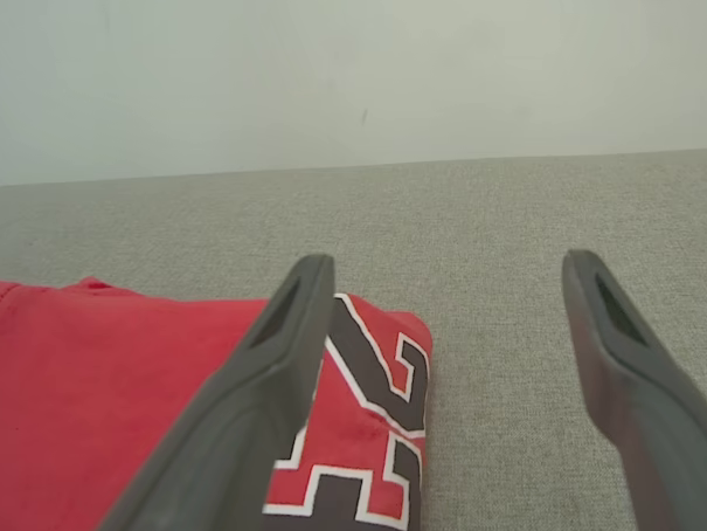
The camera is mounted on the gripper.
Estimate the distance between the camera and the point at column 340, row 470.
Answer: Approx. 190 mm.
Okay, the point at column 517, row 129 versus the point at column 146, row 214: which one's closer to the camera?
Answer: The point at column 146, row 214.
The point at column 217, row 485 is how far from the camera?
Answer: Approx. 70 mm.
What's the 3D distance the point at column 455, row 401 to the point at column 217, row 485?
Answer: Approx. 186 mm.
